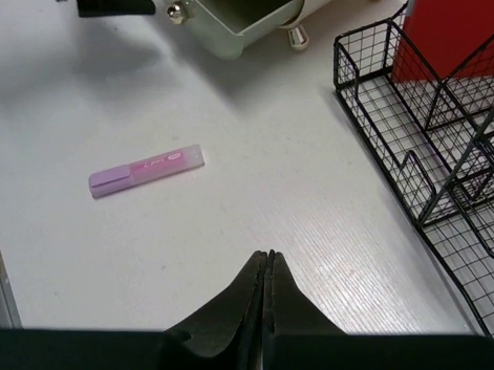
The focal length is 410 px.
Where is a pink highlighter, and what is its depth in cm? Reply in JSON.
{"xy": [113, 179], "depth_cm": 41.1}
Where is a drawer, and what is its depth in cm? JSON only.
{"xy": [235, 5], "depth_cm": 48.7}
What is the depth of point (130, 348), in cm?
3.3
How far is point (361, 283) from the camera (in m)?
0.36
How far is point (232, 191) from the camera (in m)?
0.41
